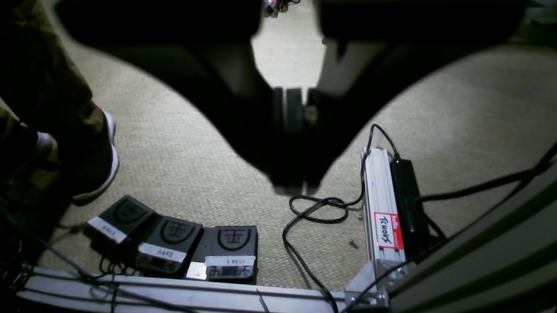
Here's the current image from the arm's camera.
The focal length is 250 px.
* **sensor-to-silver aluminium bar @ (381, 210) distance:** 21.3 in
* **the spot at (329, 265) z-depth:** 21.4 in
* **farther of the spot at (132, 310) and the spot at (481, 125):** The spot at (481, 125)
